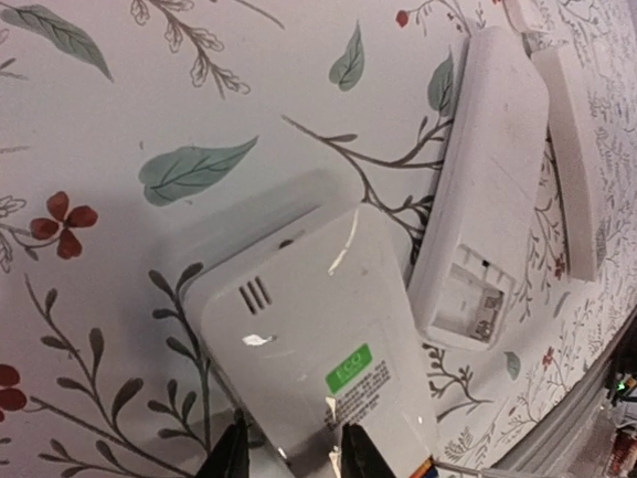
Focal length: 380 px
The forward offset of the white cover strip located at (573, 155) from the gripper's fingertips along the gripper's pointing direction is 4 inches.
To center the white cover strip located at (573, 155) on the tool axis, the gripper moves 6 inches to the right and 2 inches up.
